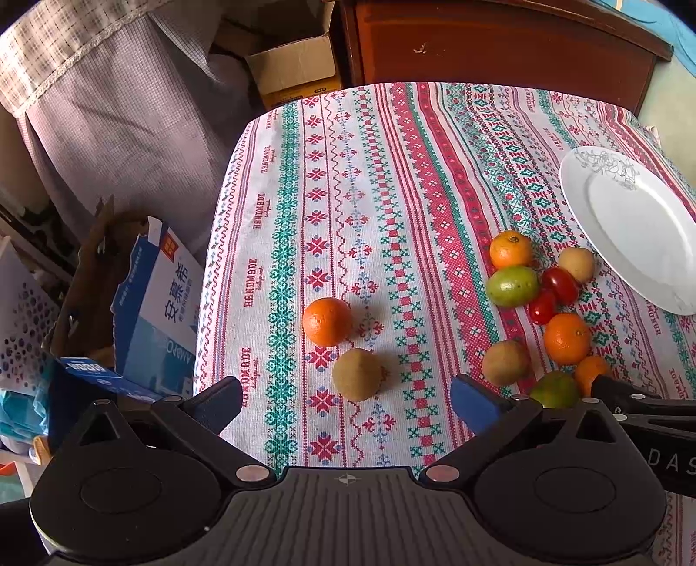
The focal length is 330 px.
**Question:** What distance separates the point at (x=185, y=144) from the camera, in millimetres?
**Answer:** Approximately 392 millimetres.

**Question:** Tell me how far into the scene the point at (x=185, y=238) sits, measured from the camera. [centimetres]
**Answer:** I'd estimate 51.2 centimetres.

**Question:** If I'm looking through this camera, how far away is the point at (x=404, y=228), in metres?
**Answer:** Somewhere near 0.245 metres.

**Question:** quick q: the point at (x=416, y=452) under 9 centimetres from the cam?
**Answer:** no

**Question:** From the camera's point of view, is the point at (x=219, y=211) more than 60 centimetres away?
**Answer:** no

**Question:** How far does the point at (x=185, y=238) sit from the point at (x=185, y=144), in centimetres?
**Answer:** My estimate is 17.6 centimetres.

